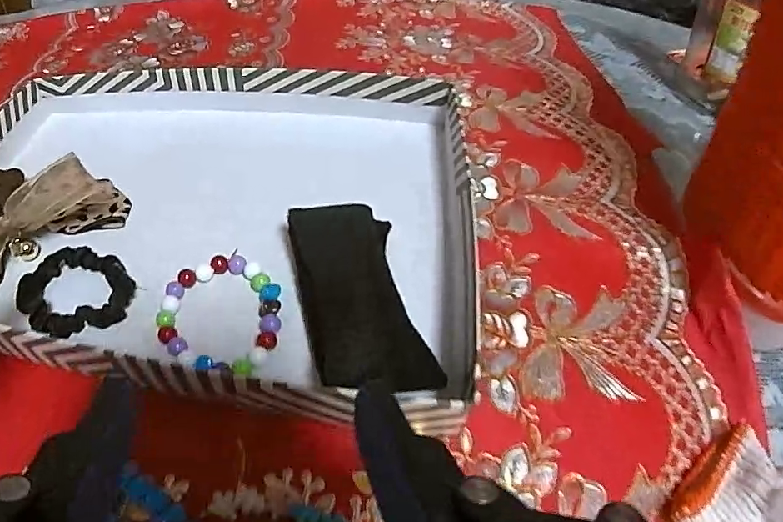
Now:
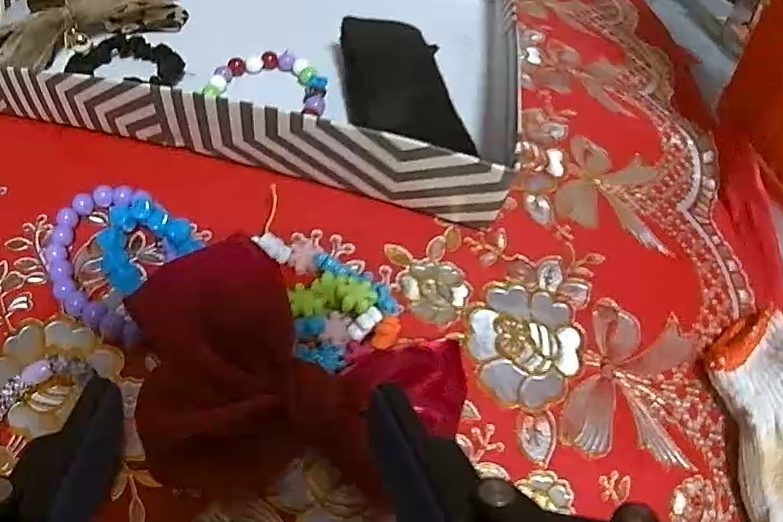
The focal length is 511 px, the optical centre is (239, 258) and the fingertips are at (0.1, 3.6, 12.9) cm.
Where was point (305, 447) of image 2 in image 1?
out of view
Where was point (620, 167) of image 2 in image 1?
[585, 311]
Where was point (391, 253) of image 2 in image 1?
[360, 482]
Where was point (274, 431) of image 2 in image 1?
out of view
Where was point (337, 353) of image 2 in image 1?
out of view
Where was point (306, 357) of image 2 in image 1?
out of view
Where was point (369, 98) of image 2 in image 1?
[323, 333]
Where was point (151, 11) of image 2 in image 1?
[92, 207]
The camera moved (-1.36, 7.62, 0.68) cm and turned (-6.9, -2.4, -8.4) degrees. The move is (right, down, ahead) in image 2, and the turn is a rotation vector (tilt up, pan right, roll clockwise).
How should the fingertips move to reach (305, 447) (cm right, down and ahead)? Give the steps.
In image 1: out of view, so can't triangulate
Depth ≈ 14.5 cm
Right of the camera ≈ 2.0 cm
Down from the camera ≈ 5.6 cm
Offset = (right, down, depth) − fingertips = (2.0, 5.6, 14.5) − (0.1, 3.6, 12.9) = (1.9, 2.0, 1.6) cm
If I closed now, would that point be between the fingertips? no
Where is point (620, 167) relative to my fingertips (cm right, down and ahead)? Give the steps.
In image 1: (585, 311)
Lens distortion: too large to triangulate
Depth ≈ 20.9 cm
Right of the camera ≈ 19.9 cm
Down from the camera ≈ -4.8 cm
Offset = (right, down, depth) − fingertips = (19.9, -4.8, 20.9) − (0.1, 3.6, 12.9) = (19.8, -8.4, 8.0) cm
If I closed now, would that point be between the fingertips? no
